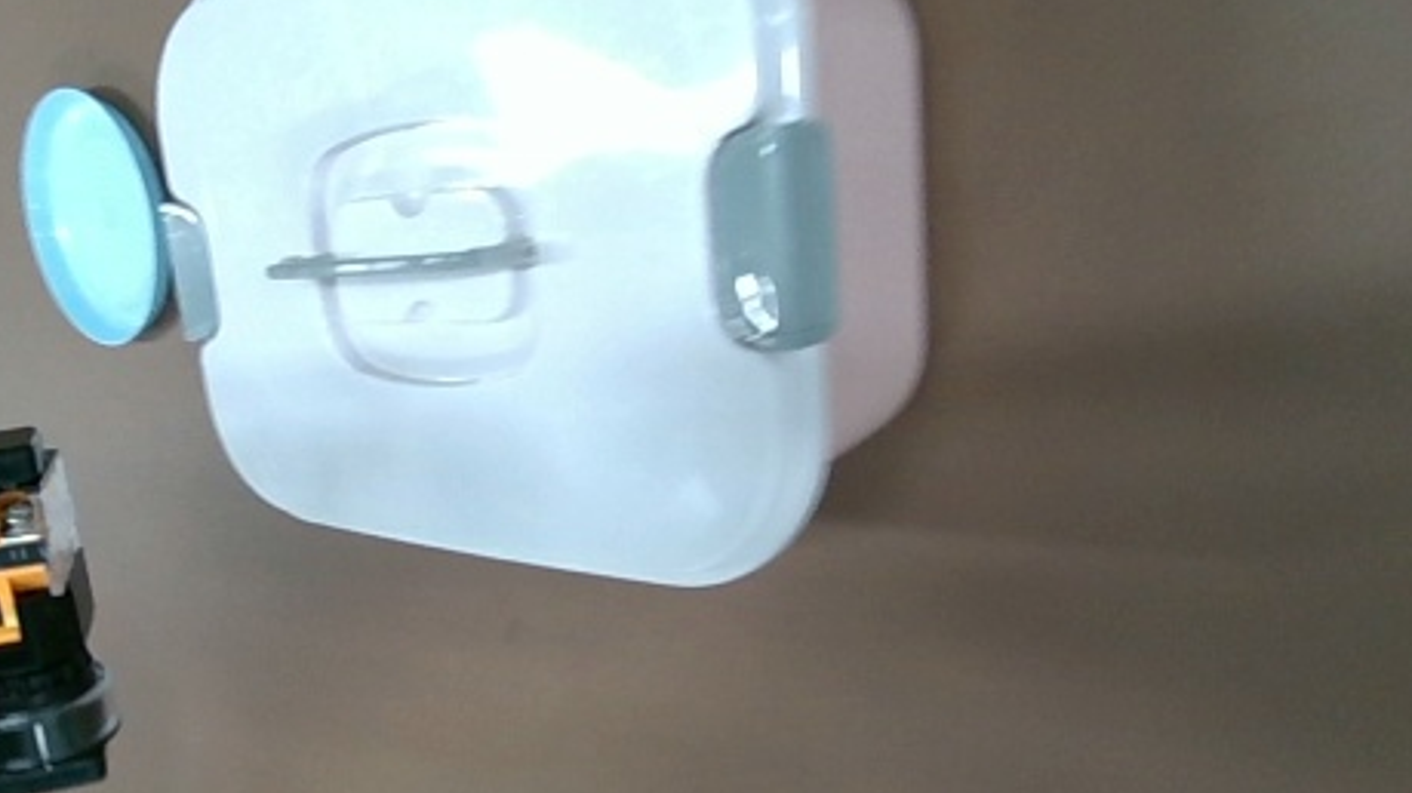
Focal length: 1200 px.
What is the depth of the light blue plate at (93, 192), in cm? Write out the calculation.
Real span ≈ 18.4 cm
Edge pixels: (83, 94), (104, 342)
Span in the image = √((104 − 83)² + (342 − 94)²) = 249 px
Depth = focal length × real span / span in the image = 1200 × 18.4 / 249 = 88.7 cm
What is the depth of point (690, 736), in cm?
64.7
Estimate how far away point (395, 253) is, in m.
0.470
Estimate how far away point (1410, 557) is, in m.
0.400
